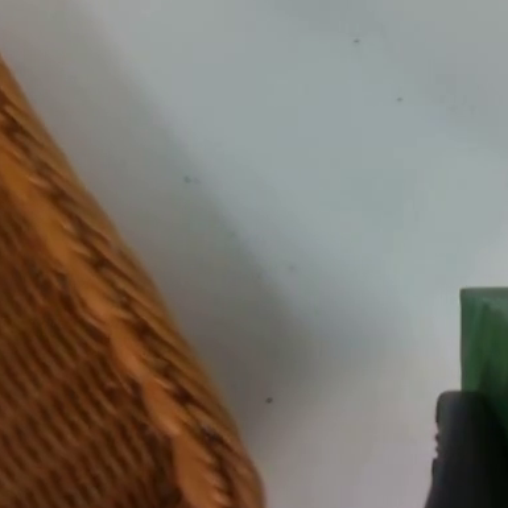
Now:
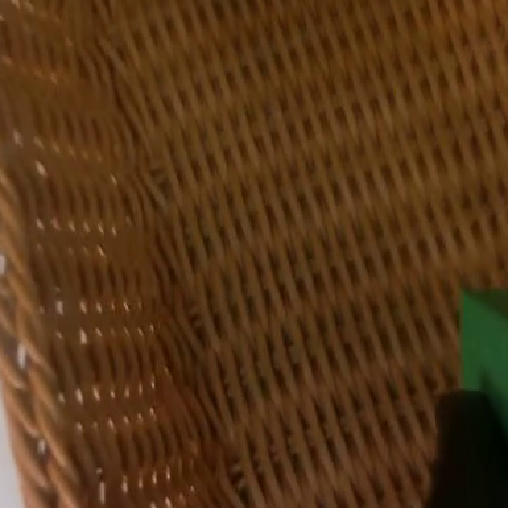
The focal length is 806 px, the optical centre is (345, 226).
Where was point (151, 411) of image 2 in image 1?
out of view
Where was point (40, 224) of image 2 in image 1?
out of view
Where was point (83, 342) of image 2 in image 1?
out of view
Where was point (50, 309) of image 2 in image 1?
out of view
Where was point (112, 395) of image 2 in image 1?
out of view
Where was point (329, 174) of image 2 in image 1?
out of view
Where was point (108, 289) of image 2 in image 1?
out of view
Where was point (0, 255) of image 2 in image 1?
out of view
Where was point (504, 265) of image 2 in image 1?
out of view
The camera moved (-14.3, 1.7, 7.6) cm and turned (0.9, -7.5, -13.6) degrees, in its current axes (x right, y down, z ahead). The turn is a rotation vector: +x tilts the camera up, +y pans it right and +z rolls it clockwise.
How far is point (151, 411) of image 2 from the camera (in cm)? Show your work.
Match in image 1: out of view, so can't triangulate
Depth by eye ≈ 21.7 cm
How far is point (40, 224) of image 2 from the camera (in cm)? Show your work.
Match in image 1: out of view, so can't triangulate
Depth by eye ≈ 20.9 cm
